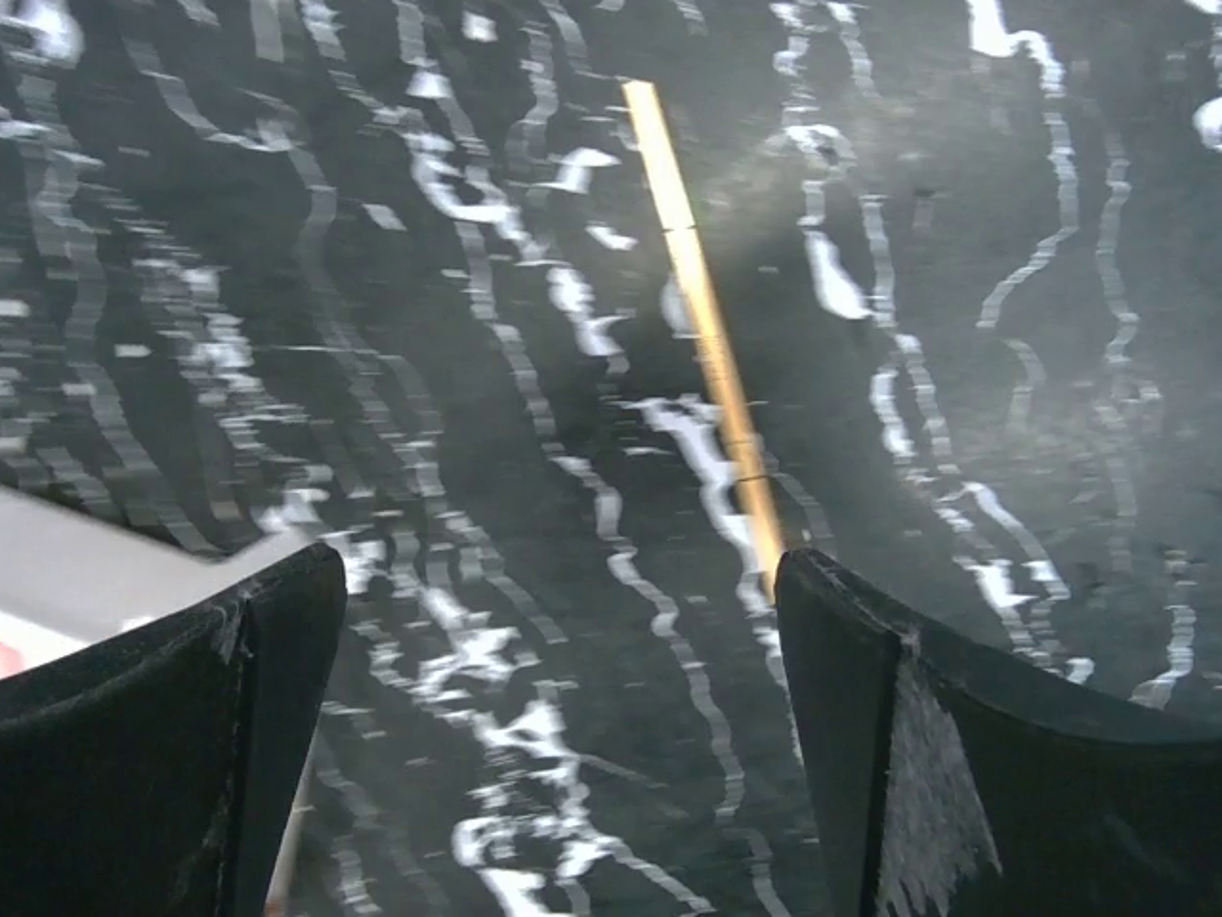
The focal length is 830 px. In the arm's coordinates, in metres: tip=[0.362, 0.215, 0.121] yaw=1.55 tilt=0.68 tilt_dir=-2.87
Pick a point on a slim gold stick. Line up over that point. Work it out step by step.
Slim gold stick: pixel (718, 367)
Spot straight below the gripper: (648, 446)
Gap right in the image ≈ 0.020 m
Gap up in the image ≈ 0.024 m
Image right, in the arm's axes = (cos(yaw), sin(yaw)) = (cos(1.55), sin(1.55)) = (0.021, 1.000)
Image up, in the arm's axes = (-sin(yaw), cos(yaw)) = (-1.000, 0.021)
Move = gap right * image right + gap up * image up = 0.020 * (0.021, 1.000) + 0.024 * (-1.000, 0.021) = (-0.024, 0.021) m
Target = tip + move = (0.362, 0.215) + (-0.024, 0.021) = (0.338, 0.236) m
Length of the move = sqrt((-0.024)^2 + 0.021^2) = 0.032 m
Lined up before the move (within 0.02 m)? 0.032 >= 0.02, so no
